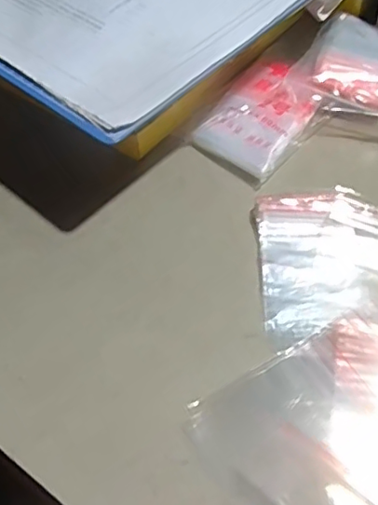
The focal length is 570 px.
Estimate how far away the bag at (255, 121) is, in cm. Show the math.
Opposite edges: (294, 65), (215, 157)
Physical size ≈ 9.4 cm
Size in the image = √((294 - 215)² + (157 - 65)²) = 121 px
Distance from the camera = focal length × physical size / size in the image = 570 × 9.4 / 121 = 44.3 cm
